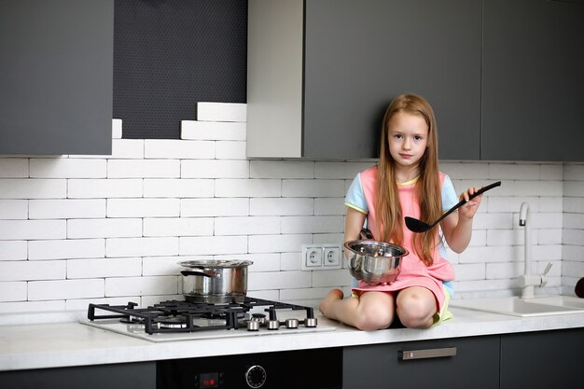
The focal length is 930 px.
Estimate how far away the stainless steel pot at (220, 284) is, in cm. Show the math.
Edge pixels: (179, 263), (252, 263)
Physical size ≈ 25.8 cm
Apparent size = 252 - 179 = 73 px
Distance from the camera = focal length × physical size / apparent size = 930 × 25.8 / 73 = 328.7 cm
